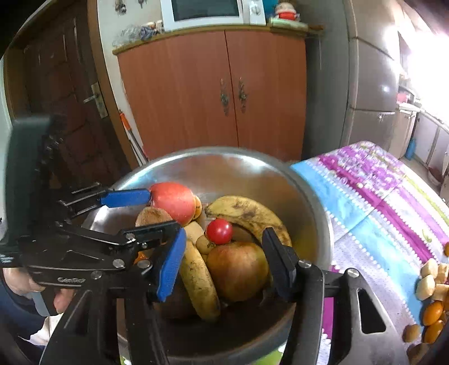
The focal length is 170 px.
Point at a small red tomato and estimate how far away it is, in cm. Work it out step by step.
Position in the image: (219, 231)
Endpoints: (208, 224), (231, 239)
Apparent size = √((231 - 208)² + (239 - 224)²) = 27 px
Physical size ≈ 2.8 cm
Depth = focal length · physical size / apparent size = 170 · 2.8 / 27 = 17.6 cm
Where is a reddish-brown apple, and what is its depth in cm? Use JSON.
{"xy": [238, 269], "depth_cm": 13.7}
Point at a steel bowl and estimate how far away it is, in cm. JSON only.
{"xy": [252, 168], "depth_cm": 24.1}
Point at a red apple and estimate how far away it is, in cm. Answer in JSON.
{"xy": [173, 202], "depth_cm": 19.2}
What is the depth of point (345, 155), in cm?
34.8
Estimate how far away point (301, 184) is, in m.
0.183
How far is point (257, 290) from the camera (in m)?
0.137
